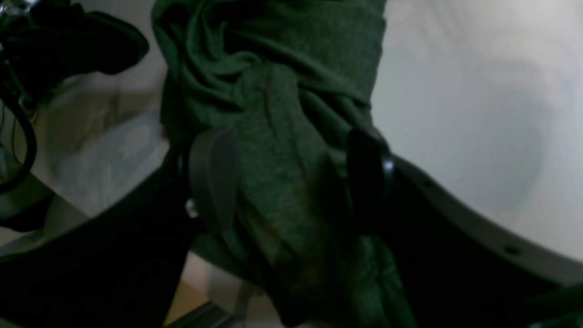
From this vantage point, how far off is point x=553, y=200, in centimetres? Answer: It's 11.9 cm away.
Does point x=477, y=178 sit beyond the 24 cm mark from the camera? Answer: Nope.
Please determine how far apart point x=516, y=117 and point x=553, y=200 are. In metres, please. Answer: It's about 0.044 m.
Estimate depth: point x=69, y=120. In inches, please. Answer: It's 13.8 in away.
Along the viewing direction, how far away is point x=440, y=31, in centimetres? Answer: Maybe 15.0 cm.
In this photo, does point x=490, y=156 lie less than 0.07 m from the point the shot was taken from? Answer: Nope.
